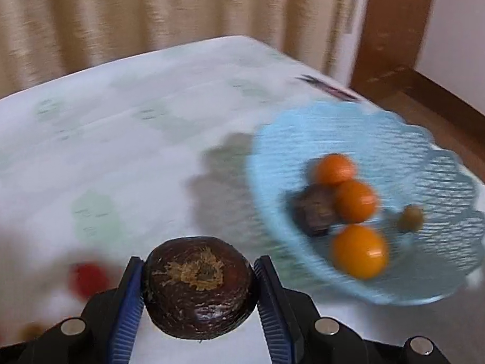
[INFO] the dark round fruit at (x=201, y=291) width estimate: 3.8 cm
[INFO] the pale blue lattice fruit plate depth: 28.5 cm
